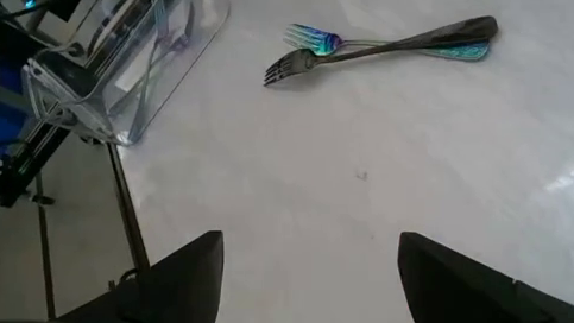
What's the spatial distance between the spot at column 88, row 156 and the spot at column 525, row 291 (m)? Around 2.898 m.
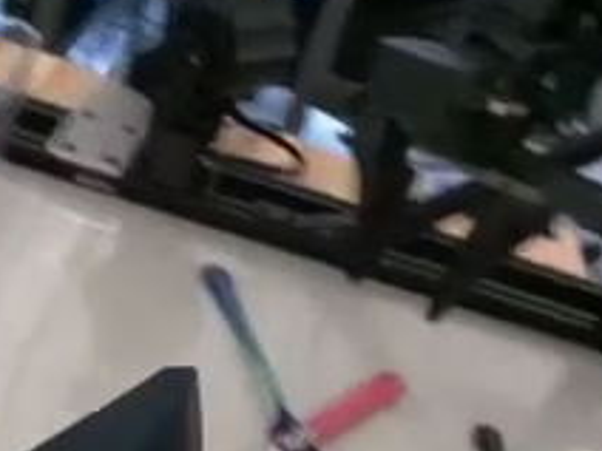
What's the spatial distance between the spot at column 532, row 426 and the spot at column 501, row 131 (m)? Around 0.243 m.
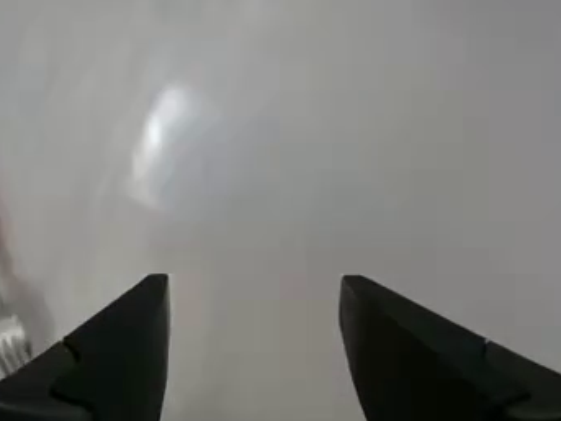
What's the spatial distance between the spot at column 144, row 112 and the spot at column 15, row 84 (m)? Around 0.099 m.
